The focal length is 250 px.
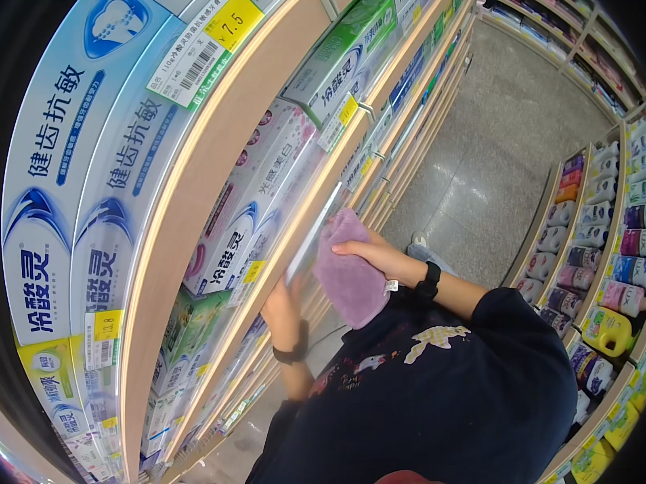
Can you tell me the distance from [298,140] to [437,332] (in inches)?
10.58

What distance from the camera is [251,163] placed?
220mm

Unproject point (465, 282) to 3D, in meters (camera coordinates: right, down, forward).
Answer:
(0.225, 0.064, 0.339)

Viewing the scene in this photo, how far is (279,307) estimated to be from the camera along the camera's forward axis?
0.396m

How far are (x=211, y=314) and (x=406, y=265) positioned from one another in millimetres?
282

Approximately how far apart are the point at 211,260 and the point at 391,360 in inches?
8.98

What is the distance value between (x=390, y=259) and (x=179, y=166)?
0.301 meters

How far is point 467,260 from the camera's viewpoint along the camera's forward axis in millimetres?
1309

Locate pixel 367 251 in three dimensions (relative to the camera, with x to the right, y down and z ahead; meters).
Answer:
(0.064, 0.014, 0.351)

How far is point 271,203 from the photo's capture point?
27.5cm

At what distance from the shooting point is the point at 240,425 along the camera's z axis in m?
1.878

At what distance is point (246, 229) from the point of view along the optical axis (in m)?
0.261

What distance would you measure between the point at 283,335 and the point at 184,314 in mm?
191

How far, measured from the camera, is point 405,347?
26.1cm

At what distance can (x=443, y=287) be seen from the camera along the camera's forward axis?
0.339 meters

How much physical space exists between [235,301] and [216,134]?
244 mm

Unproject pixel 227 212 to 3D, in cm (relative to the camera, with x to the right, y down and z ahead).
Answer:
(-9.3, -2.9, 22.8)

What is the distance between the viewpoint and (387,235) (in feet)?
4.731
